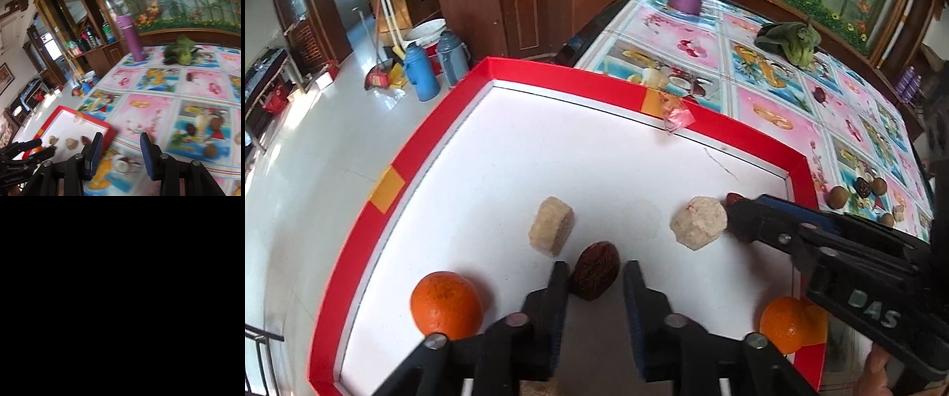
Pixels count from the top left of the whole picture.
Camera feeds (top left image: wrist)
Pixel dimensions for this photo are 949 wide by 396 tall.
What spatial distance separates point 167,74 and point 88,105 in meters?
0.271

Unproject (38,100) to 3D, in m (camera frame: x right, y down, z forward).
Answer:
(-3.067, 0.028, 3.278)

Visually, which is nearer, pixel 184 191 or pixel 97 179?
pixel 184 191

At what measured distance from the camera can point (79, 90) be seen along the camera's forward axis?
2199 mm

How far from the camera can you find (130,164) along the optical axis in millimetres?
165

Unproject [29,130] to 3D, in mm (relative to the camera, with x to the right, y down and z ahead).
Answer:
(-2427, 811, 2104)

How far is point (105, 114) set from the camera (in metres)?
0.290

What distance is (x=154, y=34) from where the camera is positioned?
1020mm

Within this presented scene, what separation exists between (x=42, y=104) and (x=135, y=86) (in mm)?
3744

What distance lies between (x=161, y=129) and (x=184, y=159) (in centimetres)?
7.5

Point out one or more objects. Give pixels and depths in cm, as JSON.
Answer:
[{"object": "tray", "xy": [104, 125], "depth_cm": 22.1}, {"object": "purple flask", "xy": [130, 37], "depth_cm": 40.8}, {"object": "dark date", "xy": [190, 128], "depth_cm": 16.7}, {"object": "green vegetable", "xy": [180, 51], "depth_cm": 29.1}]

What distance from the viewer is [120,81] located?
1.299ft

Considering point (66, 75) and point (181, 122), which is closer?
point (181, 122)

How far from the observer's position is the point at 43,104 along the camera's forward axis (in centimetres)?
297.2

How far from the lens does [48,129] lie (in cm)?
31.8

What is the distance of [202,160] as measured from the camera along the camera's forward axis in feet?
0.383

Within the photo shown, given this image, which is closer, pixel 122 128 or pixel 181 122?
pixel 181 122

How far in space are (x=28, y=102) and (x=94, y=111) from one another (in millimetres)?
4126
